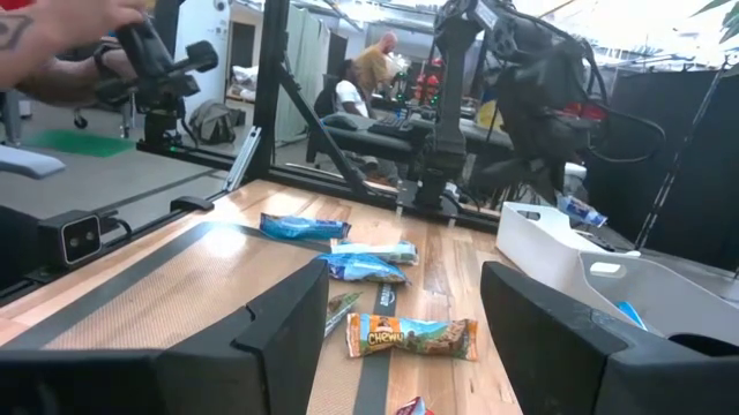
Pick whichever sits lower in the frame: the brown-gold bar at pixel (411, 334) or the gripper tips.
the brown-gold bar at pixel (411, 334)
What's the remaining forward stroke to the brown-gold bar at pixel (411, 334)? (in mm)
197 mm
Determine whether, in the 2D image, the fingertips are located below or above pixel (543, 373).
above
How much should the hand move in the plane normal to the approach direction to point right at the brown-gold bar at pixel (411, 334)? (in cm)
2.7 cm to the right; 18.1 cm down
